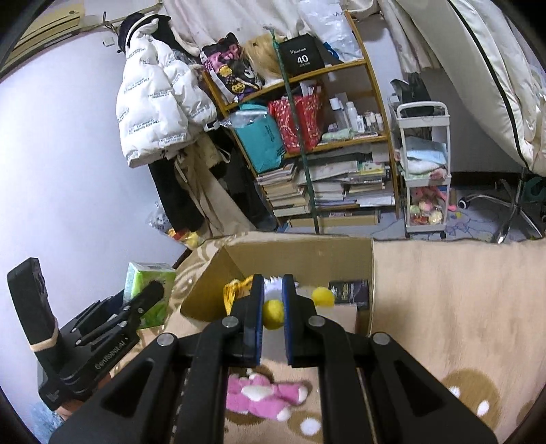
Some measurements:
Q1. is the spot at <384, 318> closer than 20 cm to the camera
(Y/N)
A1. N

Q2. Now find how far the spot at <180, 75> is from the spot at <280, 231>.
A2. 101.0 cm

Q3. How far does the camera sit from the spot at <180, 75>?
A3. 68.9 cm

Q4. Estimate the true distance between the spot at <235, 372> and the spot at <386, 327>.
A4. 23.7 cm

